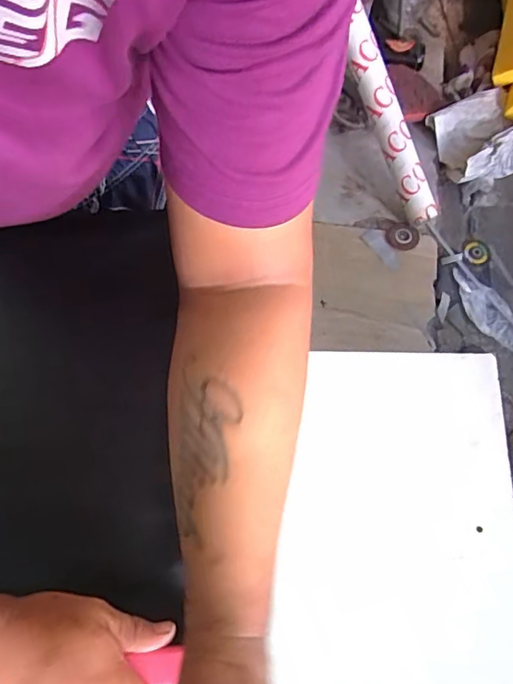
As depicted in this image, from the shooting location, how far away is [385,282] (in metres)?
1.47

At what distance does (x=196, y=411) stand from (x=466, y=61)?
2.09 m

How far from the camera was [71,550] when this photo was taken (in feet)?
1.56

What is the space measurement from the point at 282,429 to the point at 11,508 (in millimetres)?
324

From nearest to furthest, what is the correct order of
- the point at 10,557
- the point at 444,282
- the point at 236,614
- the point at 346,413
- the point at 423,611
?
1. the point at 236,614
2. the point at 10,557
3. the point at 423,611
4. the point at 346,413
5. the point at 444,282

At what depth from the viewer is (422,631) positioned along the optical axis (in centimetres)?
51.3

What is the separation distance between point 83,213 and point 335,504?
0.47m

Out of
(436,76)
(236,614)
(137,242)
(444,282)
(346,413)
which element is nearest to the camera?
(236,614)

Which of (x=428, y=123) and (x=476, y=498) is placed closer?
(x=476, y=498)

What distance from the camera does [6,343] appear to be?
0.56 metres

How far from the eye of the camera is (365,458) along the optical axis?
631mm

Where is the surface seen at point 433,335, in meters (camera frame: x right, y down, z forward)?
(0.526, -0.017, 1.479)

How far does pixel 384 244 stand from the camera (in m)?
1.56

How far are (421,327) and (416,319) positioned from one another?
1.68 inches

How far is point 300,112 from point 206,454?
208 millimetres

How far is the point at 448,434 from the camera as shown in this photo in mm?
592

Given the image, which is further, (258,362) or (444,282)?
(444,282)

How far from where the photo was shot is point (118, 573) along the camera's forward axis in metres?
0.46

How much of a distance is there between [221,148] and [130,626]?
0.35 meters

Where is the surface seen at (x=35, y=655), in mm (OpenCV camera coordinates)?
(-148, 210, 329)

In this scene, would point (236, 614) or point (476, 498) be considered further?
point (476, 498)

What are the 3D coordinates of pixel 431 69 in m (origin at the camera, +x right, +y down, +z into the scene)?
(0.620, -0.965, 1.798)

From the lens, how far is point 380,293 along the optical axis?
1.43 m
